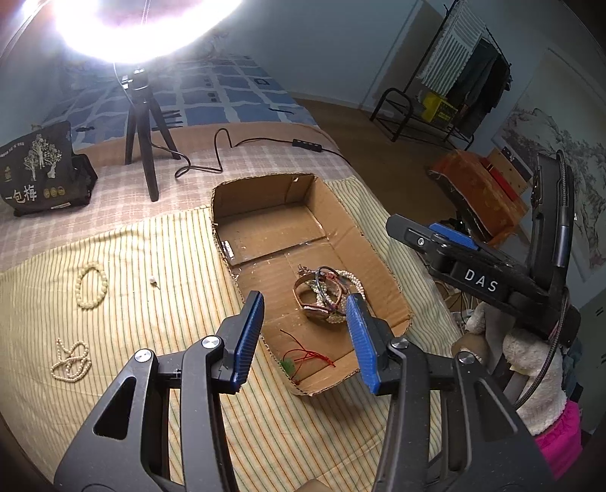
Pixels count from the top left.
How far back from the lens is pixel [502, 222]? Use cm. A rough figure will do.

It's roughly 107 centimeters from the lens.

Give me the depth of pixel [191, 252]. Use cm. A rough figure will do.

Around 28 centimeters.

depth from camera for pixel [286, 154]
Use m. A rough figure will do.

0.48 meters or so.

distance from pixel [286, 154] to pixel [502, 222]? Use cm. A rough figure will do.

Estimated: 142 centimeters.

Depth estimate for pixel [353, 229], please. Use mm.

The camera is 321 millimeters from pixel [353, 229].

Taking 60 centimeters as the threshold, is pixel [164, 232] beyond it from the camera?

nope

